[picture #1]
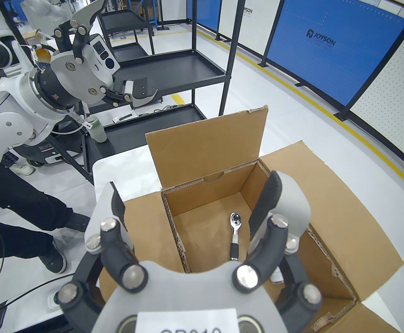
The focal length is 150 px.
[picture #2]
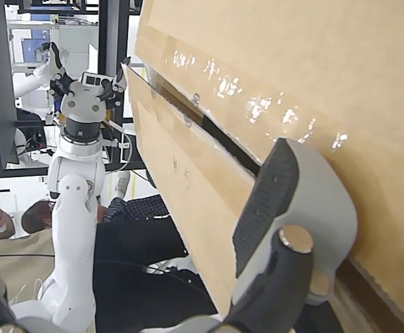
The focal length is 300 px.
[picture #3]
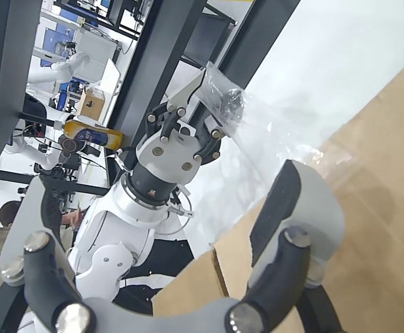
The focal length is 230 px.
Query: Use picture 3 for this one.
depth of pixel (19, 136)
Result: 120.1 cm
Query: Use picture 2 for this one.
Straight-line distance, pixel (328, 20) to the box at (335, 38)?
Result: 0.8 cm
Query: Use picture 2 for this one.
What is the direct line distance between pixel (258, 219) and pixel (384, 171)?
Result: 3.4 cm
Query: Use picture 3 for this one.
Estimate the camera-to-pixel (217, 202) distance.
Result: 46.7 cm
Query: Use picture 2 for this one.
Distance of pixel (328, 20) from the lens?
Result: 10.4 cm
